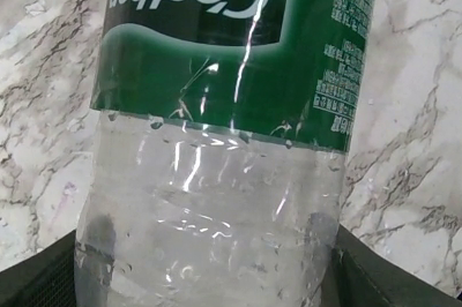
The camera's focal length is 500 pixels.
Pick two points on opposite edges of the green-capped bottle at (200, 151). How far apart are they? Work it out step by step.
Real span ~ 5.1 cm
Endpoints: (100, 138), (344, 170)
Span in the image = sqrt((344 - 100)**2 + (170 - 138)**2) = 246 px
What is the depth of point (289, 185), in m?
0.097
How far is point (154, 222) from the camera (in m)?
0.092
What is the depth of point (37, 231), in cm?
25.4
